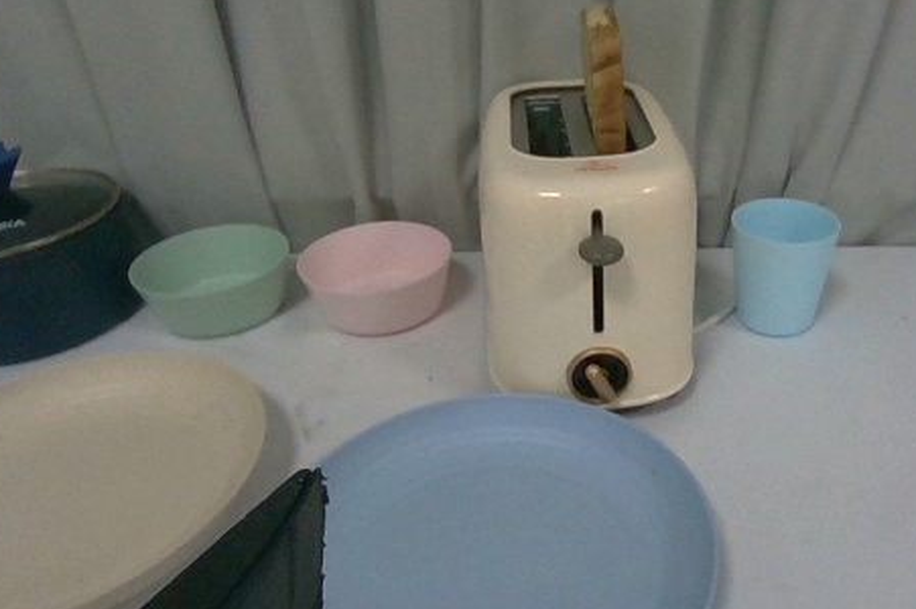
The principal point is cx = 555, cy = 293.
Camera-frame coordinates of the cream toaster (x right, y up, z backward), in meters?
0.018, 0.034, -0.444

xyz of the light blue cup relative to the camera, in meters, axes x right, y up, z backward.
0.159, 0.001, -0.576

